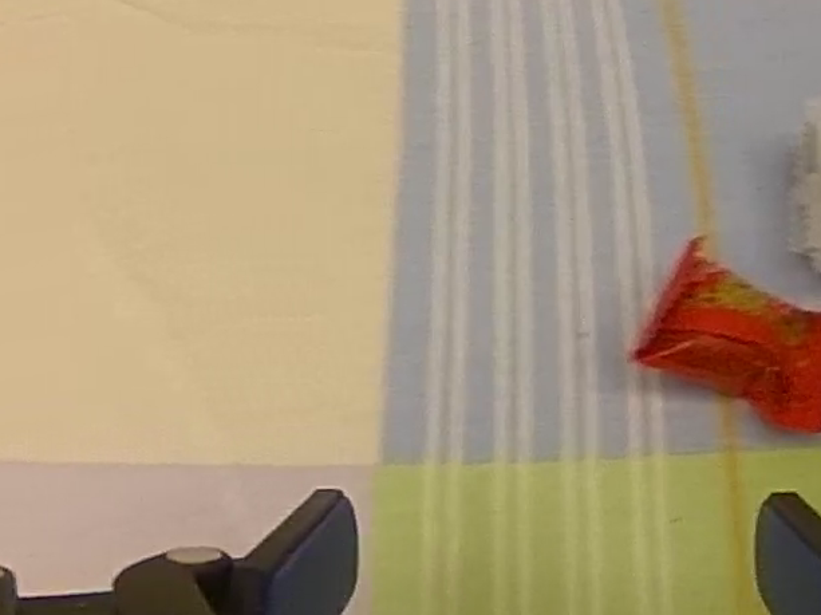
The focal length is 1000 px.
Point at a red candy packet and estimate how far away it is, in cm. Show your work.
Pixel: (714, 330)
Endpoints: (728, 396), (776, 297)
Span in pixels = √((776 − 728)² + (396 − 297)²) = 110 px
Actual span ≈ 2.4 cm
Depth = focal length × actual span ÷ span in pixels = 1000 × 2.4 ÷ 110 = 21.8 cm
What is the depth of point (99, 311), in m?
0.222
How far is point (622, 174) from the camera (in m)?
0.252
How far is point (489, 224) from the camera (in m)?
0.242
